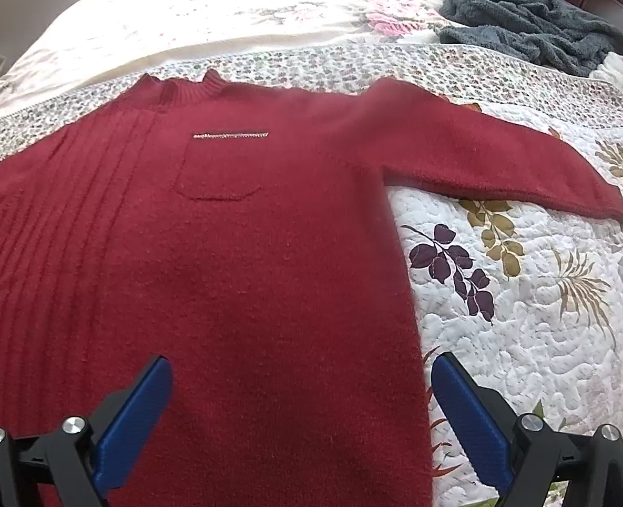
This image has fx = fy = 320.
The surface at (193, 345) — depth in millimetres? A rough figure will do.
~203 mm

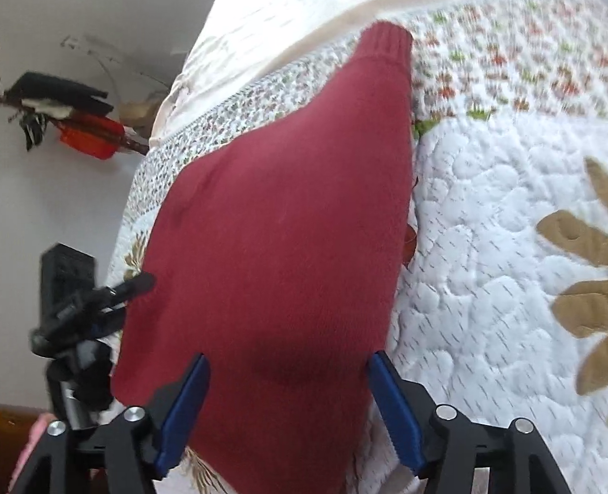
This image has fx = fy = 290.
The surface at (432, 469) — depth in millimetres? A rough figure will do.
~55 mm

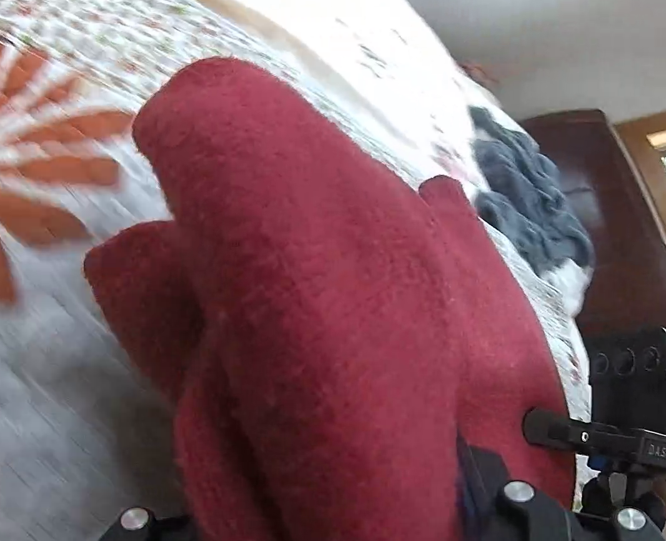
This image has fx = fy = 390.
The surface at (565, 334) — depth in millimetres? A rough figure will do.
~900 mm

